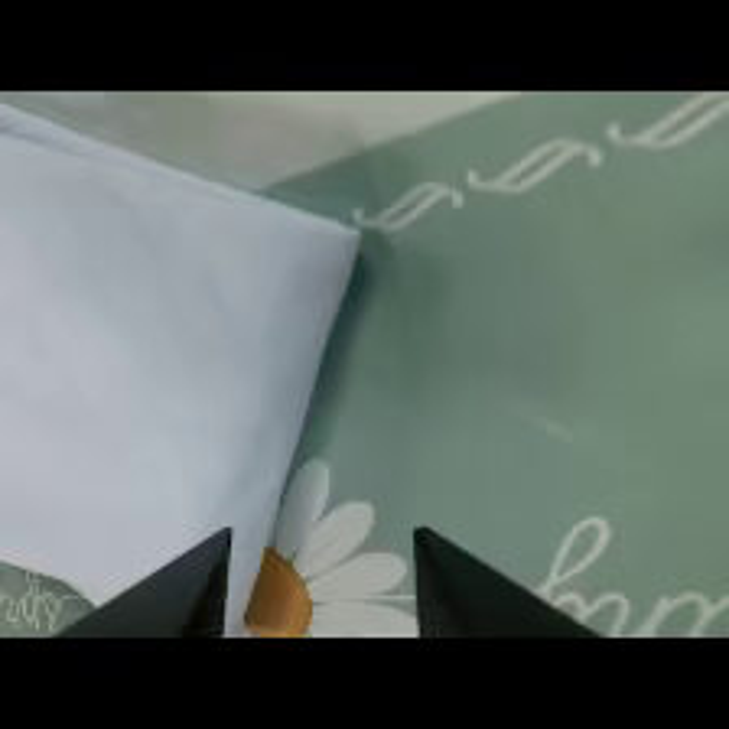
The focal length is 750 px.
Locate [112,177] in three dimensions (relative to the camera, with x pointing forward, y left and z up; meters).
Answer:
(0.251, 0.069, 0.077)

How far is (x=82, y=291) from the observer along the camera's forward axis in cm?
26.3

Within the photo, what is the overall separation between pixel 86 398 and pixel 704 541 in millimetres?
206

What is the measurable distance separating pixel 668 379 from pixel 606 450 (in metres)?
0.024

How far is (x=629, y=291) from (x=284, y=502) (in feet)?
0.441

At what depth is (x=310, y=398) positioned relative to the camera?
244 millimetres

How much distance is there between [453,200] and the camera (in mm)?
202

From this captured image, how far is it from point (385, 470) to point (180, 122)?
5.14 inches

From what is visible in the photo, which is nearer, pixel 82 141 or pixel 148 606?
pixel 148 606

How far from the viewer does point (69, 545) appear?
0.303m

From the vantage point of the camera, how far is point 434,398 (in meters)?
0.218

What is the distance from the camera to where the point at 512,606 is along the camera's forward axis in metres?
0.145

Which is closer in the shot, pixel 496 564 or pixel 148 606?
pixel 148 606

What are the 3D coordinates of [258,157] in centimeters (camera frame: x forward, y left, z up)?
(23.1, 1.8, 7.7)

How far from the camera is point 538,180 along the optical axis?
0.190 meters

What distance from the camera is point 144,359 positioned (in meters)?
0.260

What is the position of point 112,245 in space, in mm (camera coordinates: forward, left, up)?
(253, 69, 54)

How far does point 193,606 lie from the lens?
0.150 m

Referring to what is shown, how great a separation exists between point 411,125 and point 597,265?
63mm

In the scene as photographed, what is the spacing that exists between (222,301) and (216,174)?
4.1cm

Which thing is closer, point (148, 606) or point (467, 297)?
point (148, 606)
